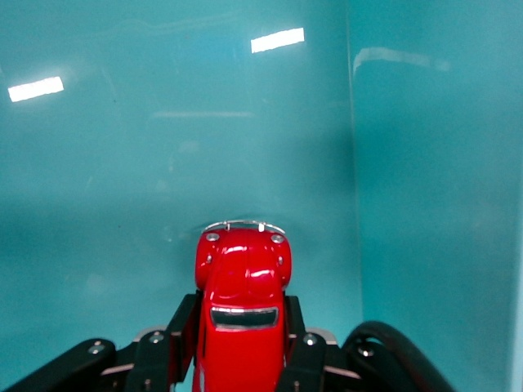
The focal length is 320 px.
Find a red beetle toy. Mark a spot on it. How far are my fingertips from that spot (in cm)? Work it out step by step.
Where the fingertips would meet: at (242, 312), depth ≈ 16.4 cm
Red beetle toy: at (243, 263), depth ≈ 14.2 cm
Forward = object depth - fingertip depth = 14.2 - 16.4 = -2.2 cm
Right of the fingertips ≈ 0.2 cm
Down from the fingertips ≈ -3.0 cm
Distance = sqrt(forward^2 + right^2 + down^2) = sqrt((-2.2)^2 + 0.2^2 + (-3.0)^2) = 3.7 cm
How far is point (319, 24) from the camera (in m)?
0.16
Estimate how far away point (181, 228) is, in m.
0.17
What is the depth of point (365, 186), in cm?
17.4
